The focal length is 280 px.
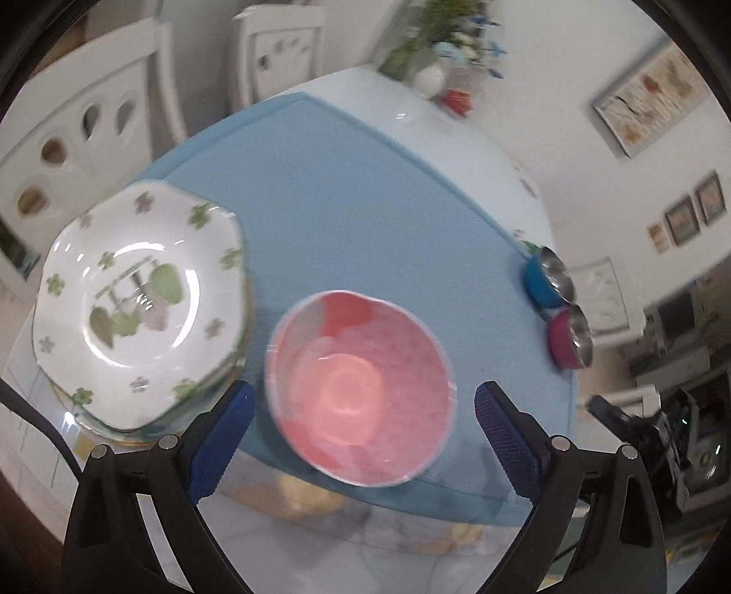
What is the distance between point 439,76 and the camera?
63.4 cm

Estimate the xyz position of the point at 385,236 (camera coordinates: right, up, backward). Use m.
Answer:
(0.027, 0.085, -0.338)

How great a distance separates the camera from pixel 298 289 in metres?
0.261

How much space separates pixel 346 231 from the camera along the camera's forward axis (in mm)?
315

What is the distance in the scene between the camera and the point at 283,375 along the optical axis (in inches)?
7.06

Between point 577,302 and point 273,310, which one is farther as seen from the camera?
point 577,302

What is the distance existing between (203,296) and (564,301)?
0.509 metres

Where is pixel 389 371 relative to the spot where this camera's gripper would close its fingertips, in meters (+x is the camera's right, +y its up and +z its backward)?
(0.023, -0.024, -0.113)

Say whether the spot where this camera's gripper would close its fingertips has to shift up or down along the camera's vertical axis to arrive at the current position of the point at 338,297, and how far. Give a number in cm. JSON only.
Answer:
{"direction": "up", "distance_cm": 4.1}

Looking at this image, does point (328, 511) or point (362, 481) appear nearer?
point (362, 481)

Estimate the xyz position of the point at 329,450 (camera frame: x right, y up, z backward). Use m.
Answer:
(-0.026, -0.113, -0.197)

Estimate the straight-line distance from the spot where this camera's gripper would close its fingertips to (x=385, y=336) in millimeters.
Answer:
104

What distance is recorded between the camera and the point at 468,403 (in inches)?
11.80

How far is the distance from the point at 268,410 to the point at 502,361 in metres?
0.307

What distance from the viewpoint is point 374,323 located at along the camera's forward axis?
0.226 meters

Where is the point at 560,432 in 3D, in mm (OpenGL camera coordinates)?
(342, -221, -362)

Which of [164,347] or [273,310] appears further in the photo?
[273,310]

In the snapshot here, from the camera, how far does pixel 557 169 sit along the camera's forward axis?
0.794 meters

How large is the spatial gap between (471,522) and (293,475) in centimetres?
22.3

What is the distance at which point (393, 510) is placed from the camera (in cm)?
21.4

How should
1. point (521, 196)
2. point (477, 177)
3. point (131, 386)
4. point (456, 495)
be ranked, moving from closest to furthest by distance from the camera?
point (131, 386), point (456, 495), point (477, 177), point (521, 196)

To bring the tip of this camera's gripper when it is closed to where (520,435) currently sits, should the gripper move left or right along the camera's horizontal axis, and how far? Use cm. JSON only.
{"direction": "right", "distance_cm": 4.9}

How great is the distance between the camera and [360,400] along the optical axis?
237 mm

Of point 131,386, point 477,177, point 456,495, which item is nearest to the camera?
point 131,386

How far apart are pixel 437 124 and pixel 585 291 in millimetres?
728

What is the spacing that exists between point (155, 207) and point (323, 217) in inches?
7.25

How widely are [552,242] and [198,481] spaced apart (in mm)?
890
